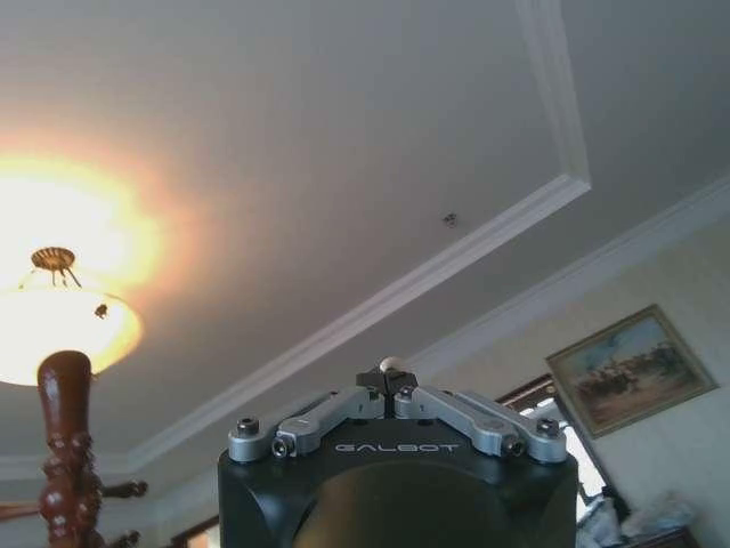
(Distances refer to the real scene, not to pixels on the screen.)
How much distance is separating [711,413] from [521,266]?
1.412 meters

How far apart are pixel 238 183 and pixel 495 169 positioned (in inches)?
50.42

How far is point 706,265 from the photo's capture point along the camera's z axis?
2.920 meters

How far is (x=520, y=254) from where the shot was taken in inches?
112.77

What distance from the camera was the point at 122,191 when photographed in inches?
63.53

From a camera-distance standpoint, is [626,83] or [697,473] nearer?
[626,83]

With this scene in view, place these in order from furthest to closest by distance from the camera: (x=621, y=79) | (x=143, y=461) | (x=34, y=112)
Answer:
(x=143, y=461) → (x=621, y=79) → (x=34, y=112)

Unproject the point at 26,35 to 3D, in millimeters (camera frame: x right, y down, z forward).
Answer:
(-859, -621, 1144)

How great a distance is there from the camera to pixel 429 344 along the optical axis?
11.796 ft

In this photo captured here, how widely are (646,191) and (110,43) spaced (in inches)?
115.66

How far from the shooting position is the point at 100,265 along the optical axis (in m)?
1.866

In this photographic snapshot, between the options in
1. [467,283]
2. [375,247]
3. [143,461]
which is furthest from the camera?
[143,461]

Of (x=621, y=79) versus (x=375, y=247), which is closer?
(x=621, y=79)

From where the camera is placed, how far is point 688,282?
294.2cm

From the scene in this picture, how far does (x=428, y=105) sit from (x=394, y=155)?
0.258 m

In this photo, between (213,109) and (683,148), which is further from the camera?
(683,148)

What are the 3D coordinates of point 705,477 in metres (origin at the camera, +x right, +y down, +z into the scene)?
(2.037, 1.186, 2.612)

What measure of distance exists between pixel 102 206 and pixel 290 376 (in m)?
1.853

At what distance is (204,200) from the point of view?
1776 mm

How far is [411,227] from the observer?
7.961 feet

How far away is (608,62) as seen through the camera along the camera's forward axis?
175.7 cm

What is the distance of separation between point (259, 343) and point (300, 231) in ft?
3.448

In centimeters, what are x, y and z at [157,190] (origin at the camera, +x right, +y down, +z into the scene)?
(-75.4, -32.4, 166.1)
